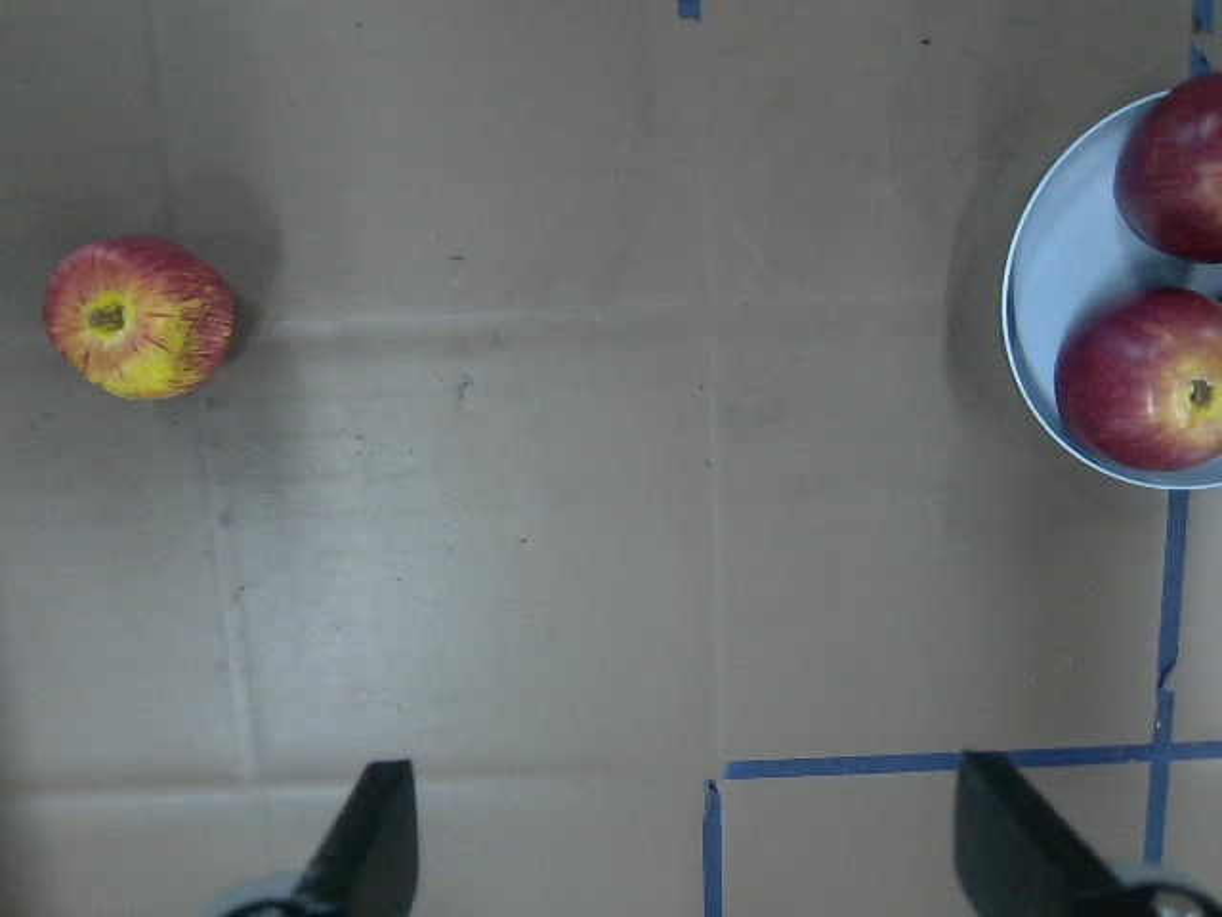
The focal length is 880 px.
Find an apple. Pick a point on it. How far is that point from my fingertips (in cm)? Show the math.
Where the fingertips would meet: pixel (682, 784), depth ≈ 16.0 cm
Apple: pixel (138, 314), depth ≈ 36.5 cm
Ahead = object depth - fingertip depth = 36.5 - 16.0 = 20.5 cm
Right of the fingertips ≈ -21.2 cm
Down from the fingertips ≈ -11.7 cm
Total distance = √(ahead² + right² + down²) = √(20.5² + (-21.2)² + (-11.7)²) = 31.7 cm
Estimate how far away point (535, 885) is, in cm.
47.7
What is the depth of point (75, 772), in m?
0.466
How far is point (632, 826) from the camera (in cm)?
47.0
